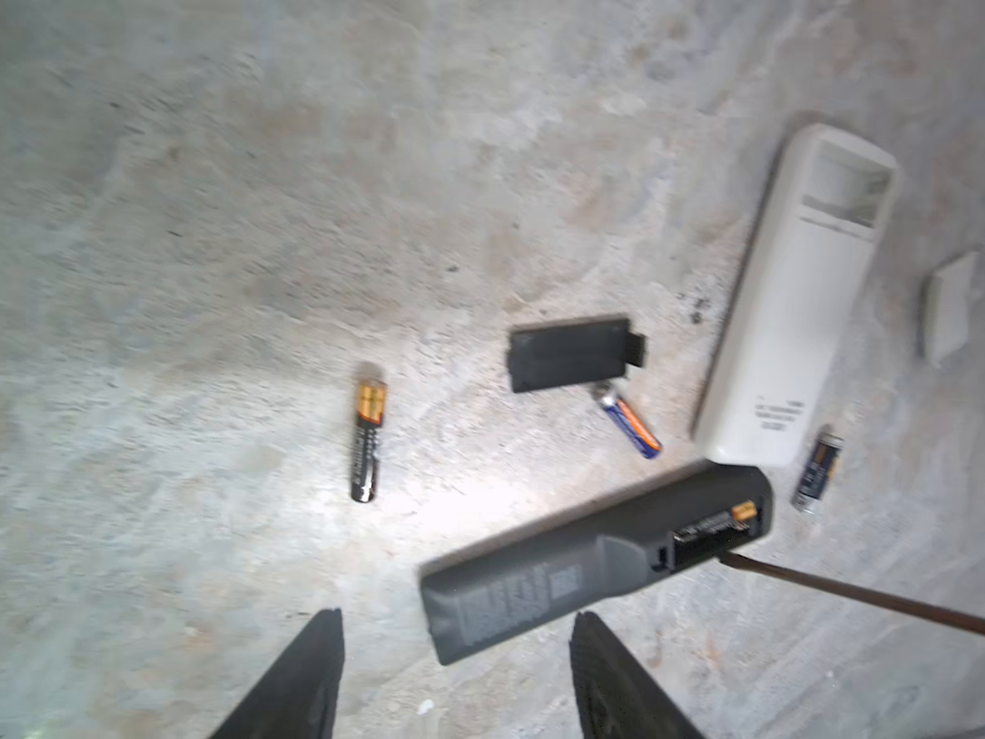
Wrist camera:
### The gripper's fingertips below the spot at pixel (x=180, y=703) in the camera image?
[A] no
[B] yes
A

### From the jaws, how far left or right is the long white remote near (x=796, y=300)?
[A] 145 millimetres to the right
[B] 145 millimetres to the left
A

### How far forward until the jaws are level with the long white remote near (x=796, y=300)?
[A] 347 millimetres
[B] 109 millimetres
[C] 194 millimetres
B

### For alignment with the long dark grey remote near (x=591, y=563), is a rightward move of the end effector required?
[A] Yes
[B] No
A

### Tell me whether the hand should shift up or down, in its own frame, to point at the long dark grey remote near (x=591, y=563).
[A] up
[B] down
B

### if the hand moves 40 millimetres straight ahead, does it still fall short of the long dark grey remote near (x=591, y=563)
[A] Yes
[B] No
A

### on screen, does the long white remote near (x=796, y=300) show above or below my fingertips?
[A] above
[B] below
A

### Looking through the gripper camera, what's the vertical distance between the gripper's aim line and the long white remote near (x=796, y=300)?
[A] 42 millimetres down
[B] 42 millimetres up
B

